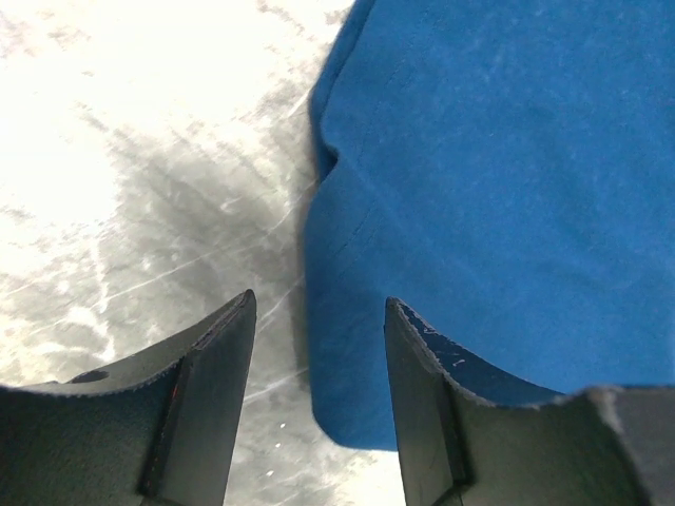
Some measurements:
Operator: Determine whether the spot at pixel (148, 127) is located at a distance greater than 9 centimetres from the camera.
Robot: yes
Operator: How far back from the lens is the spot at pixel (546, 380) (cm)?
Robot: Approximately 24 centimetres.
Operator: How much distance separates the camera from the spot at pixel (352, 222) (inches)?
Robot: 7 inches from the camera.
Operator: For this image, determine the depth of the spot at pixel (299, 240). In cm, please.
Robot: Estimated at 16 centimetres.
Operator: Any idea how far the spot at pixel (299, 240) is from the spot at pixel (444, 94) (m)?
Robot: It's about 0.08 metres.
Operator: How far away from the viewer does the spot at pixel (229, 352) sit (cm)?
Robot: That's 11 centimetres.
